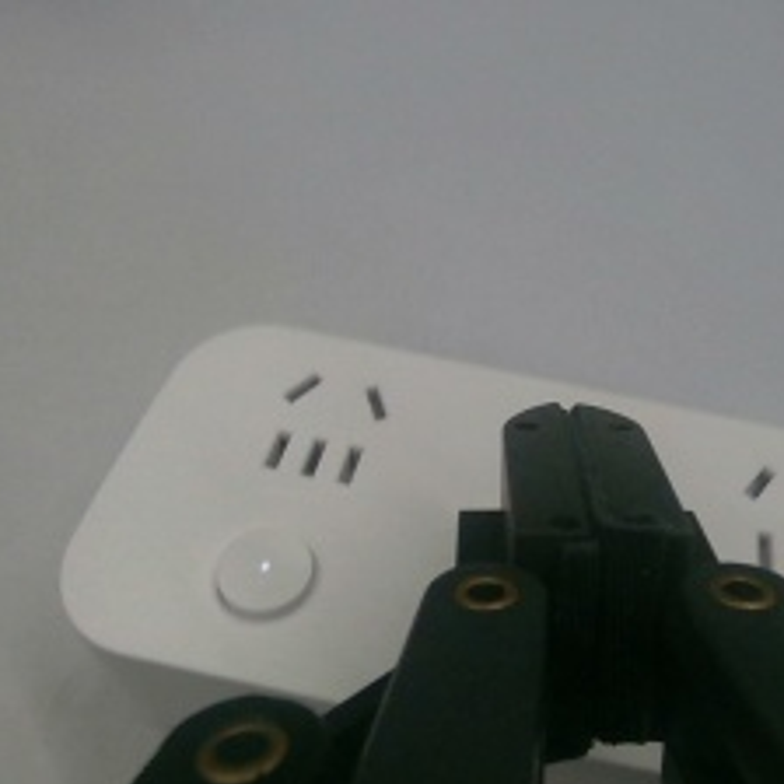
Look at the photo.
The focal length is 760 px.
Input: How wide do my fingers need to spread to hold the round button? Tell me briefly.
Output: In reality, the round button is 1.4 centimeters wide.
